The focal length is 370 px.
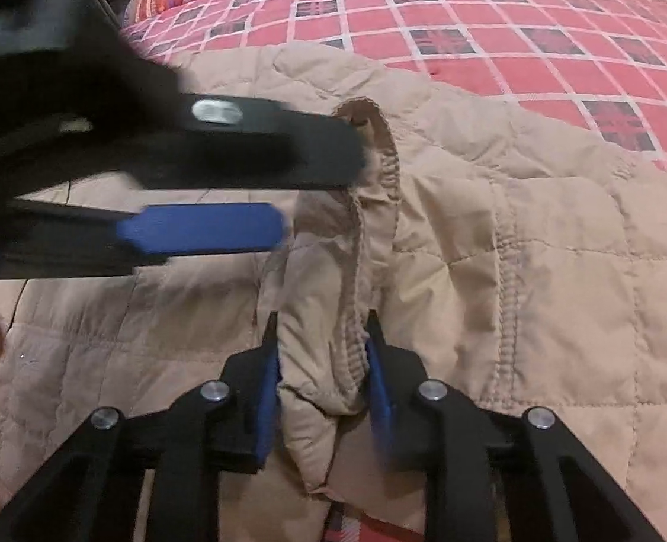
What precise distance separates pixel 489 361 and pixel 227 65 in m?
0.254

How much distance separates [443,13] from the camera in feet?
0.784

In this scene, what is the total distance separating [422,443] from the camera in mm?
72

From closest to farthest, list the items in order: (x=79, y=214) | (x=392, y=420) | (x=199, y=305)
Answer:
(x=392, y=420) < (x=79, y=214) < (x=199, y=305)

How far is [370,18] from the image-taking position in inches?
9.98

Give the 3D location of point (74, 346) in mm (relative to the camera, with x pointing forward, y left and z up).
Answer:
(150, 133, -43)

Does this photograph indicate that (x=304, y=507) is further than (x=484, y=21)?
No

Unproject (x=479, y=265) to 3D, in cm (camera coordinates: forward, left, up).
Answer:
(11.6, -4.9, 0.1)

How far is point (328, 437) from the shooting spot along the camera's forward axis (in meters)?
0.108

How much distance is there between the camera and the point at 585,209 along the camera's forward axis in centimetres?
11.7

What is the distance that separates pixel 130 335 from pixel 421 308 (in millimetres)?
126

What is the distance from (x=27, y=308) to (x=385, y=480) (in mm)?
229

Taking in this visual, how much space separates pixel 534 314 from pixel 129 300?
170mm

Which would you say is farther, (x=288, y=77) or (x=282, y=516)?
(x=288, y=77)

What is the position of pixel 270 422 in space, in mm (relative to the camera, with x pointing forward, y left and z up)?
(85, 15, -38)

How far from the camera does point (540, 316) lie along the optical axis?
0.338 ft

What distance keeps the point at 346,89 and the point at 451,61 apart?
8.5 cm

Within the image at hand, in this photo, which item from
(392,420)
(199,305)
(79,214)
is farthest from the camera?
(199,305)

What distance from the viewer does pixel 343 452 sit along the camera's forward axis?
0.111m

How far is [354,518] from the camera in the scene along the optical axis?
0.356 ft

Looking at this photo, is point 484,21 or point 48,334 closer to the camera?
point 48,334

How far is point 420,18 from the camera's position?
241 mm

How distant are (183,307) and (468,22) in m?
0.289
